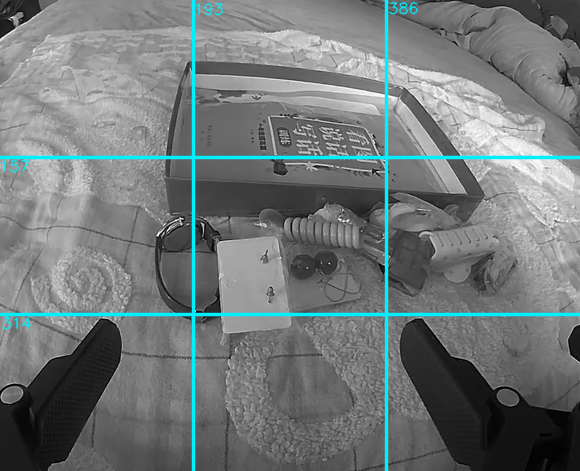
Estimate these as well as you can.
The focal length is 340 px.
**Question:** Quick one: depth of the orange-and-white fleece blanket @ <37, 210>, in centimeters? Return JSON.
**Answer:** {"value_cm": 23.3}

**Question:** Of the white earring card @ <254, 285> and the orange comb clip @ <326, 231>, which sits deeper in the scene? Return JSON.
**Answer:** {"value": "orange comb clip"}

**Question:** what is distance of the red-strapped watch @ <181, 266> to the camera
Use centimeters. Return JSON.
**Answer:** {"value_cm": 22.7}

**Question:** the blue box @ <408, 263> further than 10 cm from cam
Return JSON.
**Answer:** {"value": true}

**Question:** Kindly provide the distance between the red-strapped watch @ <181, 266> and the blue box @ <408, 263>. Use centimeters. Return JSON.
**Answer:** {"value_cm": 16.4}

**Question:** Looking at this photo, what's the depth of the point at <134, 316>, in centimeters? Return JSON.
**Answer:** {"value_cm": 19.5}

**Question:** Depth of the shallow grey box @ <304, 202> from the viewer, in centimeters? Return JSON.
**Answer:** {"value_cm": 27.2}

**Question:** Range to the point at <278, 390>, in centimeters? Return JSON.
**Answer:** {"value_cm": 18.5}

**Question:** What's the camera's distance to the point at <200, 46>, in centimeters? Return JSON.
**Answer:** {"value_cm": 50.5}

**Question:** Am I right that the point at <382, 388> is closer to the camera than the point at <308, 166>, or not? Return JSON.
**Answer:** {"value": true}

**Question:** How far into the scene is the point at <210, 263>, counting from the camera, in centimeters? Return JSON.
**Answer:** {"value_cm": 23.3}

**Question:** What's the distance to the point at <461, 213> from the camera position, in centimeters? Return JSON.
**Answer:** {"value_cm": 31.9}

